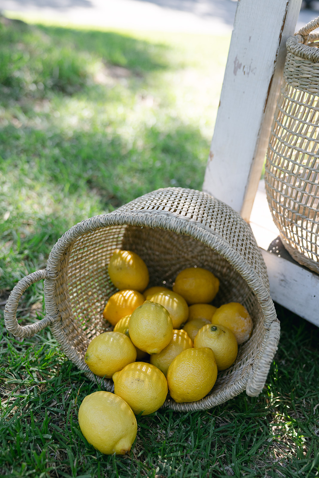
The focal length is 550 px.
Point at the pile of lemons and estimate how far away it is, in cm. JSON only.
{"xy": [157, 348], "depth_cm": 77.1}
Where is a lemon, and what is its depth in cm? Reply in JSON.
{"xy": [107, 423], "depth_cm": 68.2}
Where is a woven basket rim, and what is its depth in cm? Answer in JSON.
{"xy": [170, 226], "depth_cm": 72.0}
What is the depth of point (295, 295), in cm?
89.5
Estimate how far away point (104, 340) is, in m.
0.778
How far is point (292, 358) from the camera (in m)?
0.900
